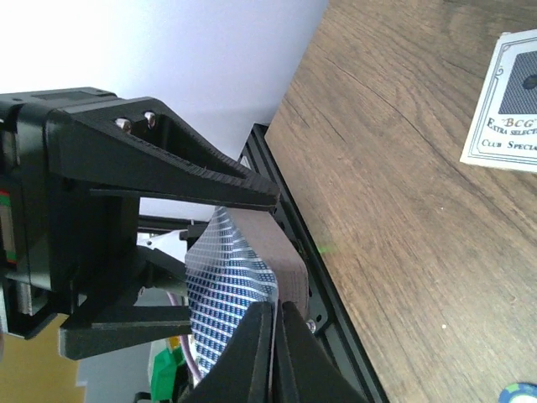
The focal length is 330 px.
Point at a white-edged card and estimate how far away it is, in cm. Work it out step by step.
Pixel: (502, 134)
Edges: (498, 40), (498, 167)
Size in the image = 167 - 40 = 127 px
Real size: about 9.1 cm
Distance = focal length * real size / size in the image = 330 * 9.1 / 127 = 23.6 cm
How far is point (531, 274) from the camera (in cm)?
21.0
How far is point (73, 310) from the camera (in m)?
0.139
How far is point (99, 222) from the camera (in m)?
0.146
